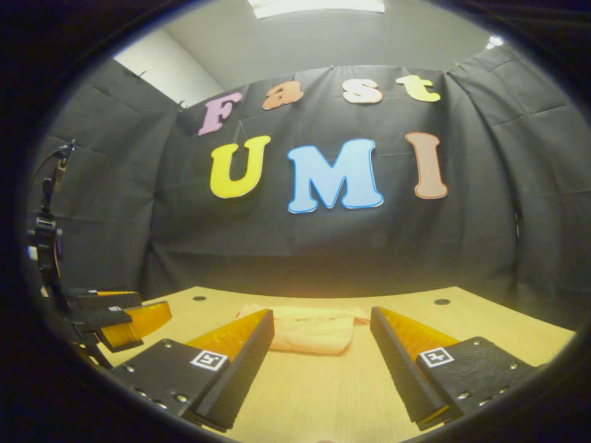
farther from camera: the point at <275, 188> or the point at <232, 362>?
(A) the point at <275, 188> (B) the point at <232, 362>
A
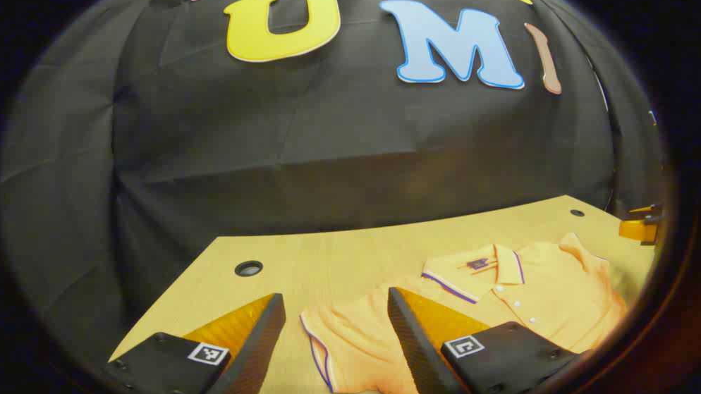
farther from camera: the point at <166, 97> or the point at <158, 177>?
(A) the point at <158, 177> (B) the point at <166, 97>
A
